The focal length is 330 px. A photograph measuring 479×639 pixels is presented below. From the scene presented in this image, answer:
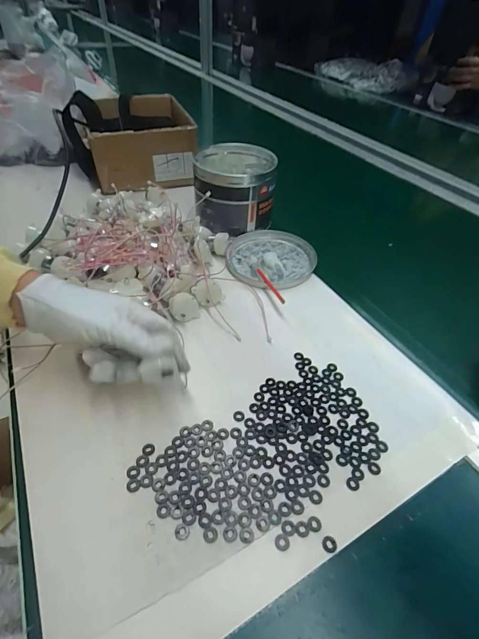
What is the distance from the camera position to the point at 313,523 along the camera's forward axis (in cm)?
25.5

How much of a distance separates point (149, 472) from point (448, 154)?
1.48m

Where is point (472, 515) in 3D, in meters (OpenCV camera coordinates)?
(0.185, 0.155, 0.266)

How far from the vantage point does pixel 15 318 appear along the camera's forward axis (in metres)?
0.30

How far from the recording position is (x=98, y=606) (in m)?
0.22

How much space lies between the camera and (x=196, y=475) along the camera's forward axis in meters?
0.28

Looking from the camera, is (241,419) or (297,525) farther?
(241,419)

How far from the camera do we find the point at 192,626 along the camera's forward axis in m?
0.21

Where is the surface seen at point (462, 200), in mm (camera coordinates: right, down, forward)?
(446, -239, 671)

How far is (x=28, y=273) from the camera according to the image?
29.7 cm

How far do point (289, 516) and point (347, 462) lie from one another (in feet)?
0.23

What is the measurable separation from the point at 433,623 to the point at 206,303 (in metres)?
0.34

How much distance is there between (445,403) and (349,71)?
162.2 cm

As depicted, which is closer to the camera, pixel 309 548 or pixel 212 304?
pixel 309 548

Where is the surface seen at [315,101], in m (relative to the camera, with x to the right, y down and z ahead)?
(0.370, -1.063, 1.637)

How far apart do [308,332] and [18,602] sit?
355 mm

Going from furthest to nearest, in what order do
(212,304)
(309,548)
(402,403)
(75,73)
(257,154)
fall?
(75,73) → (257,154) → (212,304) → (402,403) → (309,548)

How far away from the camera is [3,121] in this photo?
62.7 centimetres

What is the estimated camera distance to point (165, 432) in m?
0.30

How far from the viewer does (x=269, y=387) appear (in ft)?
1.11

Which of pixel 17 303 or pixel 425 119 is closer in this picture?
pixel 17 303

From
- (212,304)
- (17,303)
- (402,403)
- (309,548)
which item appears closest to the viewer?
(309,548)

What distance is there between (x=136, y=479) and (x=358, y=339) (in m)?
0.27
